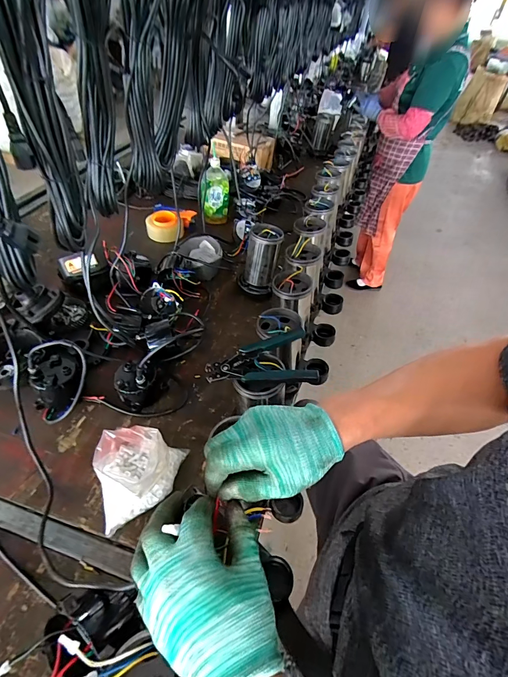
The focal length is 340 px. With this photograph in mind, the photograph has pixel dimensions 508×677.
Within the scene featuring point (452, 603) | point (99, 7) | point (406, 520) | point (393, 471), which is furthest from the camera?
point (393, 471)

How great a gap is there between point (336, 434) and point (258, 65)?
43.01 inches

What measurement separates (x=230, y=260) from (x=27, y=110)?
2.254 ft

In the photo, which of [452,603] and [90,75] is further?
[90,75]

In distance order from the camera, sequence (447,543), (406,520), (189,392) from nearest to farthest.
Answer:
(447,543) < (406,520) < (189,392)

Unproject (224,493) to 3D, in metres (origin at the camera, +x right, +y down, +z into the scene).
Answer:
(-0.029, 0.148, 0.322)

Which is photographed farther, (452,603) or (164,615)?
(164,615)

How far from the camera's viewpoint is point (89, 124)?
1.744 feet

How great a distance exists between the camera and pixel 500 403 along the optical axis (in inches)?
14.28

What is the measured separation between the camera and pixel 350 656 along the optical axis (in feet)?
1.00

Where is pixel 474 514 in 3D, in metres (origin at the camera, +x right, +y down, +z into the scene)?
(0.163, 0.130, 0.248)

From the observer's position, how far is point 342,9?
168.4cm

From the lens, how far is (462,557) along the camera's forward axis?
24.7 centimetres

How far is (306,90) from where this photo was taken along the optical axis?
2.03 metres

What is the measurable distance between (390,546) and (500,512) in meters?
0.13

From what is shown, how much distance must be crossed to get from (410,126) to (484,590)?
1.79m

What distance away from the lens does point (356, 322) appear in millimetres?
2016

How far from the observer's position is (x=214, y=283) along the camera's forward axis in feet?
3.30

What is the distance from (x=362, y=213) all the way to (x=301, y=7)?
3.435ft

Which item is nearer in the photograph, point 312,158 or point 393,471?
point 393,471

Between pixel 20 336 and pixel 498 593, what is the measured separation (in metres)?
0.89

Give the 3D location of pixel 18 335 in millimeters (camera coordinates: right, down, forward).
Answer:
(-530, -6, 758)

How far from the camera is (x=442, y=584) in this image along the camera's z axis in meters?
0.25
